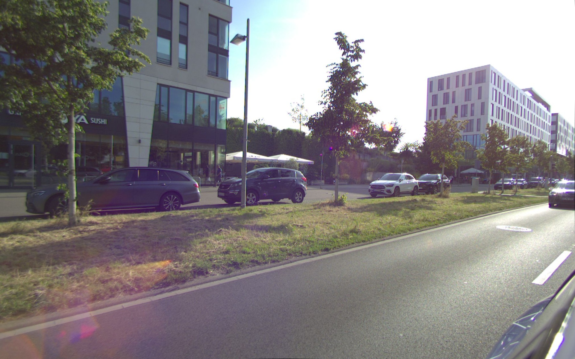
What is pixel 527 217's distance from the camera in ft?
35.6

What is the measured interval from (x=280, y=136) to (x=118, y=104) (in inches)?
928

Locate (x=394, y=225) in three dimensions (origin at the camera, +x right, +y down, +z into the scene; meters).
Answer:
(3.16, 1.35, 8.44)

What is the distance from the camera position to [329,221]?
8.60 m

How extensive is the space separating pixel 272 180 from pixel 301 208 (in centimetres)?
244

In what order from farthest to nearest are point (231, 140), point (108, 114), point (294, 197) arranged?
1. point (231, 140)
2. point (108, 114)
3. point (294, 197)

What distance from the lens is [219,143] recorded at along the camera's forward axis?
23.7 meters

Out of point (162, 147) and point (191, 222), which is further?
point (162, 147)

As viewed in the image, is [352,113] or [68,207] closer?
[68,207]

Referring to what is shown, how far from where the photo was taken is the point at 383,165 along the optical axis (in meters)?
40.6

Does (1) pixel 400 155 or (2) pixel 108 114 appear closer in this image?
(2) pixel 108 114

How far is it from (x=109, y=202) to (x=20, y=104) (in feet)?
11.3

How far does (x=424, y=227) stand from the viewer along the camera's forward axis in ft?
28.3

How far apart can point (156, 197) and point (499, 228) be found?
10.5 m

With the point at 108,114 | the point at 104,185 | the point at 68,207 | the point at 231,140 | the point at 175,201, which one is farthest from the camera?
the point at 231,140

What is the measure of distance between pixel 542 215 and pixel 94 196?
1585 centimetres

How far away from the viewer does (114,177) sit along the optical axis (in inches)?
356

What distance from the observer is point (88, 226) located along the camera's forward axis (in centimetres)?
662

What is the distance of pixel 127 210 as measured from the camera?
410 inches

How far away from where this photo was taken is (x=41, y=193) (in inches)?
321

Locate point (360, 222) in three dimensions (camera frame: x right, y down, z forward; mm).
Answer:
(2254, 1305, 8742)

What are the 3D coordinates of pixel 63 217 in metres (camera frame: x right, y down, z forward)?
(-4.94, 0.90, 6.68)

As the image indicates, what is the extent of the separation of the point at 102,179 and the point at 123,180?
1.86 ft
